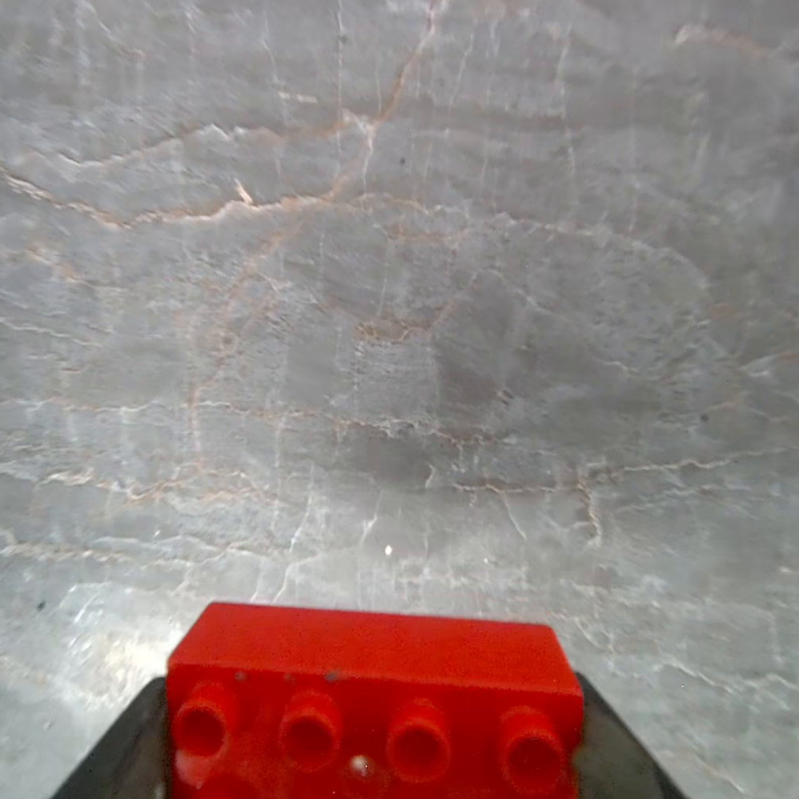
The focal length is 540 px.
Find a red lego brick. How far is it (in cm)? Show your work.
Location: (377, 739)
Opposite edges: (172, 733), (569, 758)
Size in the image = sqrt((569 - 172)^2 + (758 - 733)^2) = 398 px
Real size: about 5.5 cm
Distance from the camera = focal length * real size / size in the image = 540 * 5.5 / 398 = 7.5 cm
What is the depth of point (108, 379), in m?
0.165
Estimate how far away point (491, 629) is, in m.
0.093
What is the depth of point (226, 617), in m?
0.096
